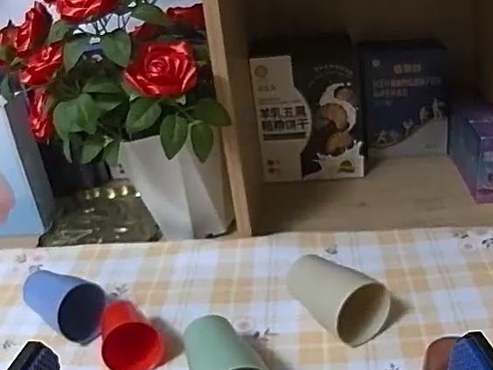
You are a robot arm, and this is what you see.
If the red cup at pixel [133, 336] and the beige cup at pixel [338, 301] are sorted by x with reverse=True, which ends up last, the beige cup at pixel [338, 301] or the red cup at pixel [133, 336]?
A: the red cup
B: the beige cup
A
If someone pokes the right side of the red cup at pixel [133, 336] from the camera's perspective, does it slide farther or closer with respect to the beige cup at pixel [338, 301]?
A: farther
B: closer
A
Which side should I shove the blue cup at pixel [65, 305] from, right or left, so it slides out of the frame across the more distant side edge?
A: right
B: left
B
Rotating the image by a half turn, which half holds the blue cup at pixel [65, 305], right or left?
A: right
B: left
A
